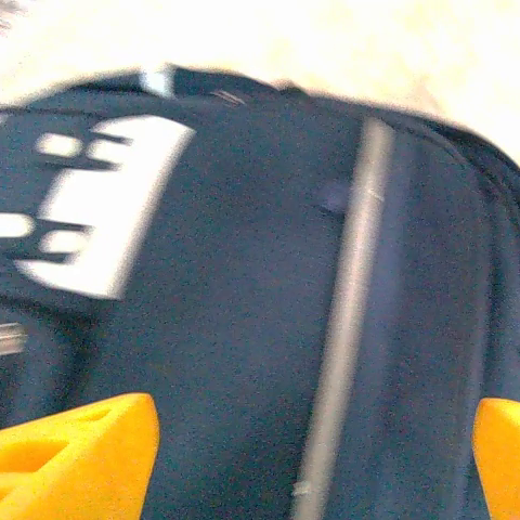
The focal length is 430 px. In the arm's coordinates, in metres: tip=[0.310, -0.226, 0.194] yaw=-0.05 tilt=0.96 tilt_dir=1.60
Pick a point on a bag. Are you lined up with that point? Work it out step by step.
Bag: at (232, 282)
Spot straight below the gripper: (337, 454)
Error right in the picture ≈ -0.046 m
Error up in the picture ≈ 0.072 m
Picture right, in the arm's axes = (cos(yaw), sin(yaw)) = (cos(-0.05), sin(-0.05)) = (0.999, -0.050)
Picture up, in the arm's axes = (-sin(yaw), cos(yaw)) = (0.050, 0.999)
Move = error right × picture right + error up × picture up = -0.046 × (0.999, -0.050) + 0.072 × (0.050, 0.999) = (-0.042, 0.074) m
New position = tip + move = (0.310, -0.226) + (-0.042, 0.074) = (0.268, -0.152) m
Distance to move = √((-0.042)² + 0.074²) = 0.085 m
Lined up (within 0.02 m)? 0.085 ≥ 0.02, so no
